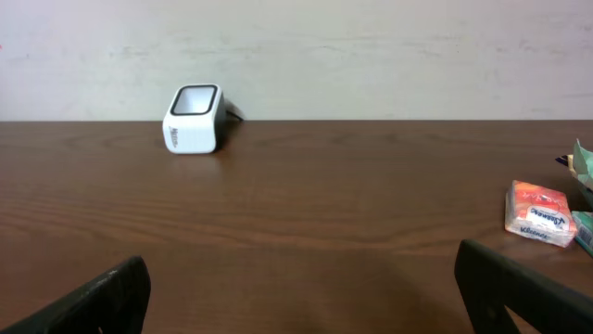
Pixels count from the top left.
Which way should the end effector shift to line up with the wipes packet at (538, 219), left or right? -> right
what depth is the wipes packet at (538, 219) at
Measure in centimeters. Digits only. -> 30.6
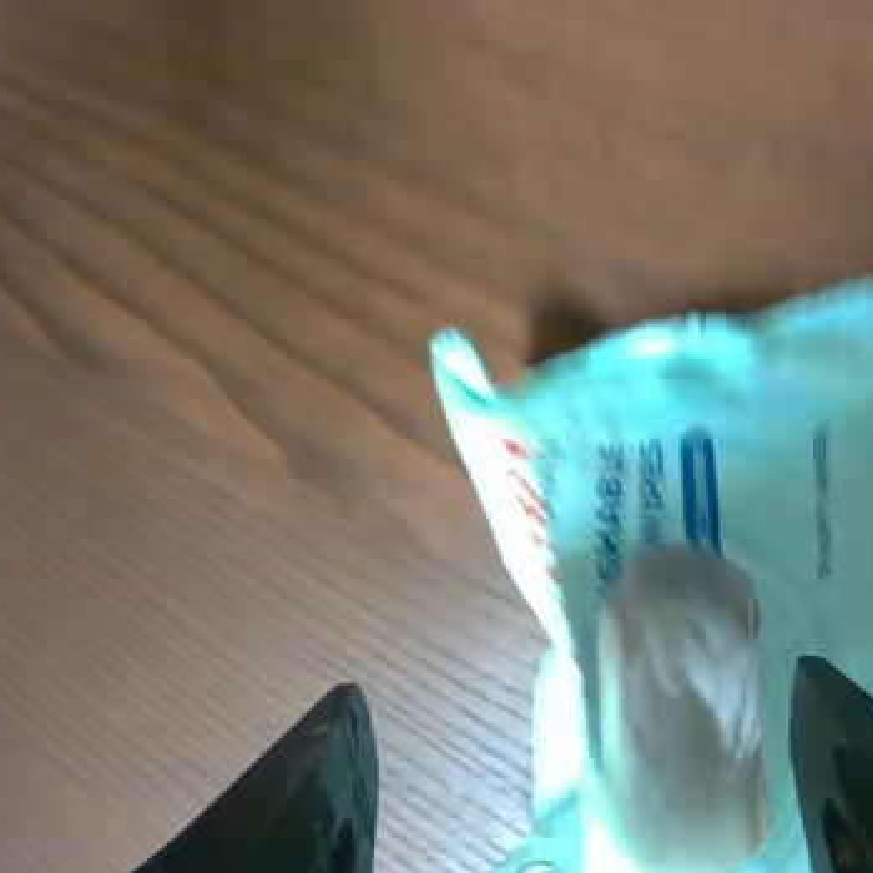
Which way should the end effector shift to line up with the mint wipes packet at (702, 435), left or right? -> right
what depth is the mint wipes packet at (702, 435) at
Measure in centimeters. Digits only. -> 12.0
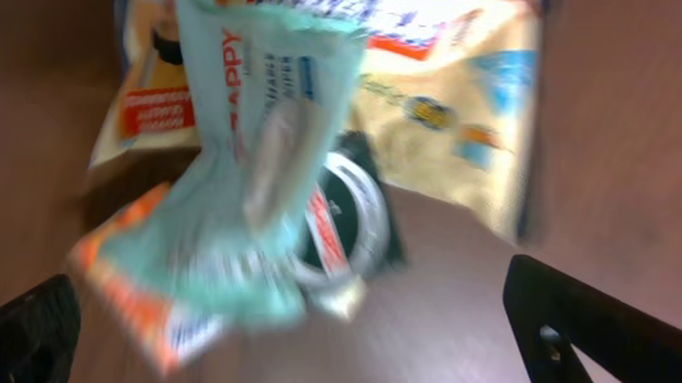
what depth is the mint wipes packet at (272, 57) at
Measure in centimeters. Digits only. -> 13.9
